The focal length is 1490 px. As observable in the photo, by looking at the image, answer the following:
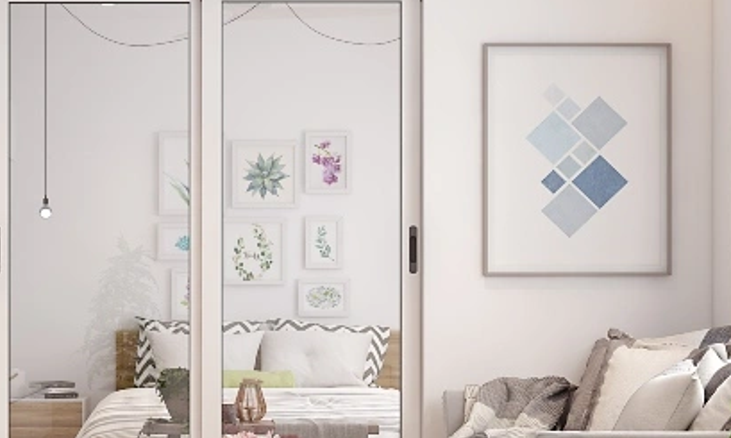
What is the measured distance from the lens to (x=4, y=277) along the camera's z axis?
5929mm

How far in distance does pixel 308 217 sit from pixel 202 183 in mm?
447

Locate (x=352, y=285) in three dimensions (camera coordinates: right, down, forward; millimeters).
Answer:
(-52, 267, 6033)

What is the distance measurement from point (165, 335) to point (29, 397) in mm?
607

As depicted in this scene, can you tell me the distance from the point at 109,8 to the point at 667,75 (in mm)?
2253

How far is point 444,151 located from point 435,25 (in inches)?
19.7

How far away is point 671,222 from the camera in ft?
19.9

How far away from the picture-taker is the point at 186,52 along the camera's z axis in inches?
239

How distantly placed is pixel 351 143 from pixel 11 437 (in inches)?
71.6

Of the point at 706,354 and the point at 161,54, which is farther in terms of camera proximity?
the point at 161,54

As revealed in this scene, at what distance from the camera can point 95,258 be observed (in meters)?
5.98

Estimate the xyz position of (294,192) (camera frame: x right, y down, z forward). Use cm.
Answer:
(-29, -11, 604)

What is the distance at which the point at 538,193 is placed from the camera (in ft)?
19.8

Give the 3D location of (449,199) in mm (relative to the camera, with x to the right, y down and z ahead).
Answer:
(333, -77, 6028)

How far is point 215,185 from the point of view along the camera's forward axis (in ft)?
19.7

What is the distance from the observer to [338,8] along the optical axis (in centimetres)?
610

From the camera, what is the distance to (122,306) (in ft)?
19.6

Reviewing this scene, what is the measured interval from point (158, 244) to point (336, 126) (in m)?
0.87

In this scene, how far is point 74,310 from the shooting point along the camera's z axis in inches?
235

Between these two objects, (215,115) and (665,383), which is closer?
(665,383)
